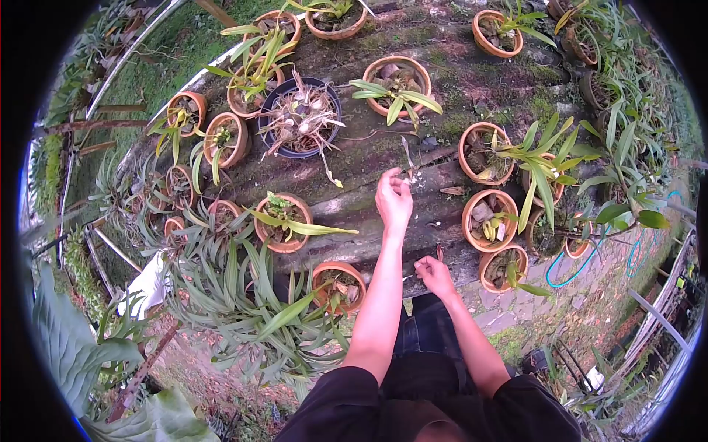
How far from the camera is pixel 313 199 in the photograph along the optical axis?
0.59 metres

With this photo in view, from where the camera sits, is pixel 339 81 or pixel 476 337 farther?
pixel 339 81

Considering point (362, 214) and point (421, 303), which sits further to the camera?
point (421, 303)

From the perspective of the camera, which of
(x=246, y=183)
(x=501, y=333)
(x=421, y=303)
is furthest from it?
(x=501, y=333)

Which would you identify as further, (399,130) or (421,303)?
(421,303)

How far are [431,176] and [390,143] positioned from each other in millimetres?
138

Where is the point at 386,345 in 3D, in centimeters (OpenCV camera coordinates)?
(3.5, 21.7, 37.3)

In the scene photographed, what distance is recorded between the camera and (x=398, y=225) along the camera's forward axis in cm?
45.1

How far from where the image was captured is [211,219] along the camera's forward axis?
0.46 meters

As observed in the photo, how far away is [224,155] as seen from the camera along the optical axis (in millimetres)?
491

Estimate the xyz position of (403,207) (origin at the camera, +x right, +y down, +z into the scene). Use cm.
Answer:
(7.3, -3.8, 45.8)

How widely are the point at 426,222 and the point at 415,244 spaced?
0.216 ft

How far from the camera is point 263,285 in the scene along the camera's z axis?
0.44 metres

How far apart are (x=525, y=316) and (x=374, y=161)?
1651 mm

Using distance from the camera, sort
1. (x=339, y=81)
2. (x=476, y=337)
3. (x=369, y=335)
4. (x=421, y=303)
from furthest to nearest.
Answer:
(x=421, y=303) → (x=339, y=81) → (x=476, y=337) → (x=369, y=335)

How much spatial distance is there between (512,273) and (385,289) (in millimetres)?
325

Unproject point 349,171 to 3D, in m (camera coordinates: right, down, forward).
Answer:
(-0.047, -0.141, 0.575)

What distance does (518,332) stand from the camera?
1.37 meters

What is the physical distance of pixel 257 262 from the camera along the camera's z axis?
0.47m

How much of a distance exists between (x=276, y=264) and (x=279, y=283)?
101 millimetres

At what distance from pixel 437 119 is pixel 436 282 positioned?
41.5 cm

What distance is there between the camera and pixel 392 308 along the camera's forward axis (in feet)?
1.33

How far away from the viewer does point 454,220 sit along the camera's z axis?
59.3cm
